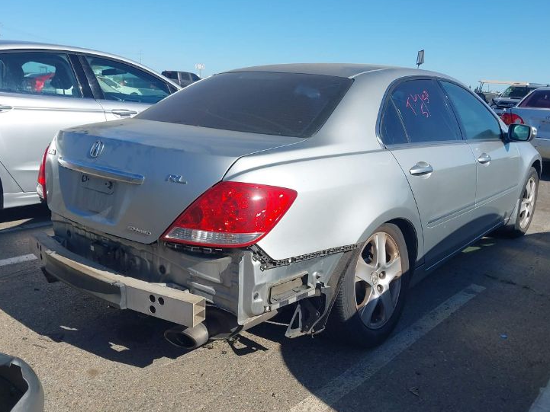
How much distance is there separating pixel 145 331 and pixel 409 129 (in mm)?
2043

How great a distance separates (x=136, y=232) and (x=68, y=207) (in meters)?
0.60

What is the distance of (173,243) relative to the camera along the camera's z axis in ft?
8.38

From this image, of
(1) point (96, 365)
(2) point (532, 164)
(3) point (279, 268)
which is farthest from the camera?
(2) point (532, 164)

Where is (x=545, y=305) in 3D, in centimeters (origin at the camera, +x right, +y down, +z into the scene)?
(195, 71, 411)

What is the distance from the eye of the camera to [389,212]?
3084mm

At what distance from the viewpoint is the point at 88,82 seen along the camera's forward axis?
5.66m

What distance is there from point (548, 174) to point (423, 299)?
24.6 feet

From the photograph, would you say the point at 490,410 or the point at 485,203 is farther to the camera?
the point at 485,203

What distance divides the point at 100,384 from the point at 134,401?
242mm

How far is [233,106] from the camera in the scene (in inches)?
134

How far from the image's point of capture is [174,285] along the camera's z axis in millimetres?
2593

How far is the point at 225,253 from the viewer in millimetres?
2464

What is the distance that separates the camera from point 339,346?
10.9ft

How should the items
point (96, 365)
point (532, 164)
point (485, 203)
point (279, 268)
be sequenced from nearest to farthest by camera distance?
point (279, 268) < point (96, 365) < point (485, 203) < point (532, 164)

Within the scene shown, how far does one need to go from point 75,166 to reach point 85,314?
1.08 meters

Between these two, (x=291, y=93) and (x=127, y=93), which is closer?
(x=291, y=93)

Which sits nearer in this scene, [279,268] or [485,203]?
[279,268]

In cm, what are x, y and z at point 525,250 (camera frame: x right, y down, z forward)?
(237, 42, 541)

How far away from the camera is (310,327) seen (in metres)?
2.81

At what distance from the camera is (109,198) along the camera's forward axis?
278cm

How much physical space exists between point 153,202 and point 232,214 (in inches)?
15.6

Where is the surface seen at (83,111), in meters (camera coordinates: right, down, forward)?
(-1.86, -0.92, 5.48)
